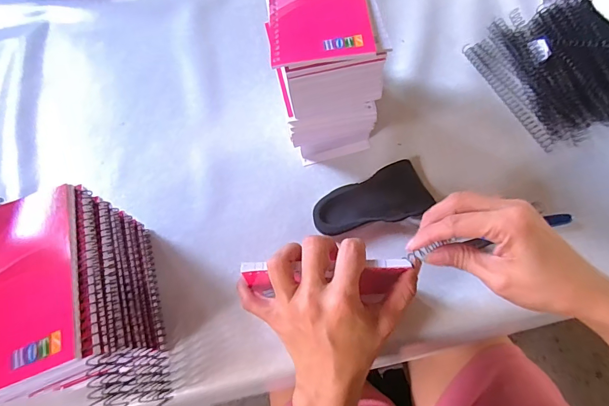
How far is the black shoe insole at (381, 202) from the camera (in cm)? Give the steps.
Edge pixels: (317, 231), (422, 183)
Real size ≈ 11.8 cm
Size in the image = √((422 − 317)² + (231 − 183)²) = 115 px
Focal length ≈ 380 px
Depth = focal length × real size ÷ size in the image = 380 × 11.8 ÷ 115 = 39.0 cm
